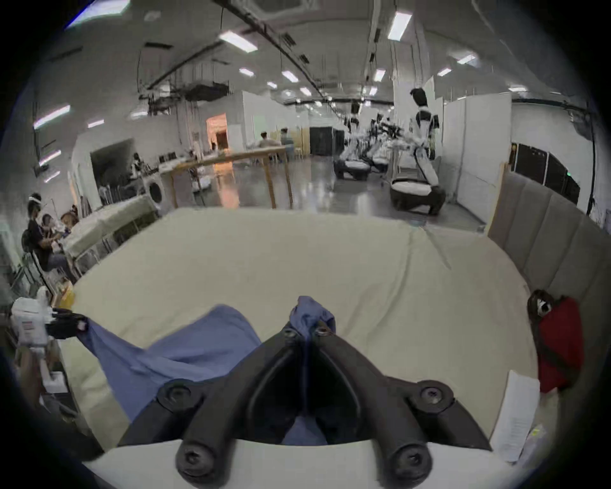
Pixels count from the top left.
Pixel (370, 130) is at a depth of 294 centimeters.
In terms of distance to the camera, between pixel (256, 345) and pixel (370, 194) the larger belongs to pixel (370, 194).
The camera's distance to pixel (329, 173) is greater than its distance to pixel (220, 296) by 369 centimeters.
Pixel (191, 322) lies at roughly 35 centimeters from the camera.
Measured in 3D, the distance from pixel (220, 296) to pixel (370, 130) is 376 centimeters.
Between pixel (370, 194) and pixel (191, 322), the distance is 276 centimeters.
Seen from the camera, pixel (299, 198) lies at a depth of 264 centimeters.
